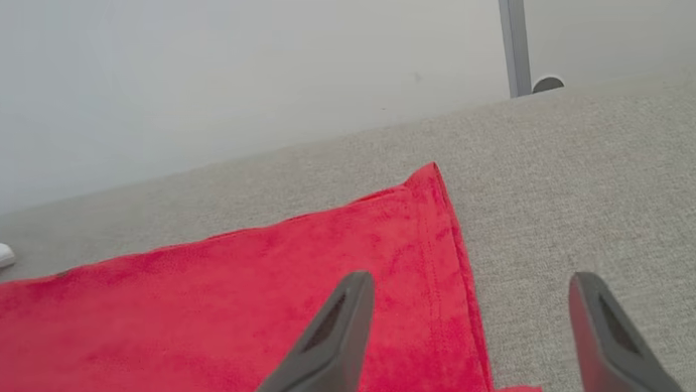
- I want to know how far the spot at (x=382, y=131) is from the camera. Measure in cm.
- ~38.5cm
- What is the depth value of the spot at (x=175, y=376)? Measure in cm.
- ~24.2cm
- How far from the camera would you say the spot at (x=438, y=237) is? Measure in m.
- ~0.253m
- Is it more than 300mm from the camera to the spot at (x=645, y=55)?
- yes
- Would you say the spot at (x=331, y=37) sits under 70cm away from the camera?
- yes
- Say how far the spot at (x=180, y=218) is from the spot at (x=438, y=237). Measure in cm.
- ~18.5cm
